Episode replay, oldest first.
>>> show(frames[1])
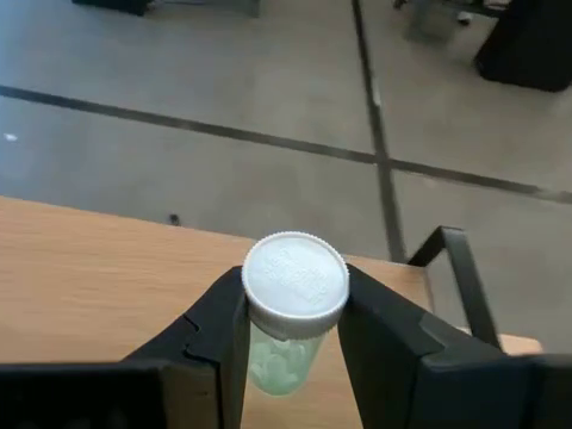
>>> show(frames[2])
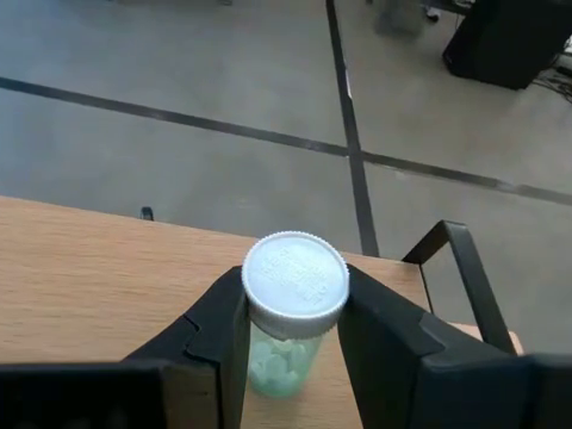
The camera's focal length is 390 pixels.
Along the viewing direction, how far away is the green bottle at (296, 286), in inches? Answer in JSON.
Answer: {"answer_in": 3.6}
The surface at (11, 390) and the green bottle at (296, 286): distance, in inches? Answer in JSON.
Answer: {"answer_in": 2.5}
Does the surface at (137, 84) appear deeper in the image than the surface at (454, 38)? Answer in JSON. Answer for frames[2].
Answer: {"answer": false}
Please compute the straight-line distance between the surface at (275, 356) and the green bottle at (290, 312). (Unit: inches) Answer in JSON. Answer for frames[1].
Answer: {"answer_in": 1.0}
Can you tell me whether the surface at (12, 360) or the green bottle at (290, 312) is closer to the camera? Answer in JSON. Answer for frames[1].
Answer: {"answer": "green bottle at (290, 312)"}
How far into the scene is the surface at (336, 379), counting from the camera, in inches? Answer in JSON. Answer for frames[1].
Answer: {"answer_in": 6.4}
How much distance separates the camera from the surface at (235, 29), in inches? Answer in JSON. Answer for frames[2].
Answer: {"answer_in": 93.7}
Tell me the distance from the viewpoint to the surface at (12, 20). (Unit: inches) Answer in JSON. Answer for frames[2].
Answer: {"answer_in": 72.3}
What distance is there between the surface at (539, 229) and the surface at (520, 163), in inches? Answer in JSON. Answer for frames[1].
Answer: {"answer_in": 18.9}
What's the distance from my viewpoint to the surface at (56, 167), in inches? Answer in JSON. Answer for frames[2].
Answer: {"answer_in": 54.0}
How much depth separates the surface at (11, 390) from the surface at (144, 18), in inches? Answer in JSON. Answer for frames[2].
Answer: {"answer_in": 84.3}
